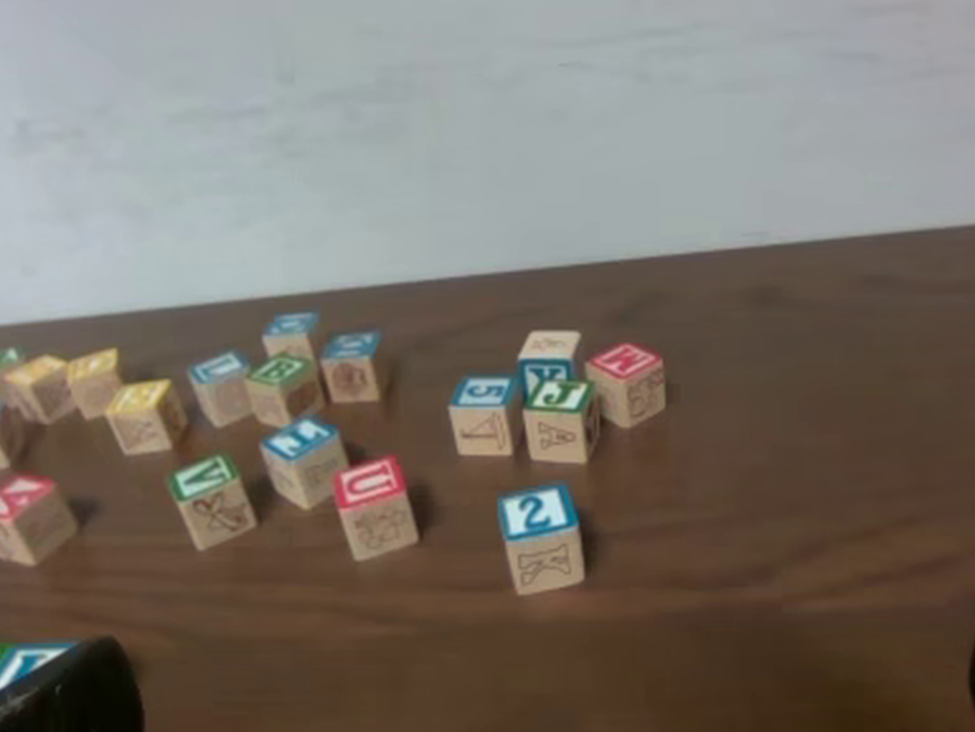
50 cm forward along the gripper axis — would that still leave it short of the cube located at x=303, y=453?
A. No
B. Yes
A.
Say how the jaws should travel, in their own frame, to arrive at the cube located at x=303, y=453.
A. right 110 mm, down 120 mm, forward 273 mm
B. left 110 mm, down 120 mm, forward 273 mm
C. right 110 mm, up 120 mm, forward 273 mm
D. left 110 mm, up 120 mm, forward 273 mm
B.
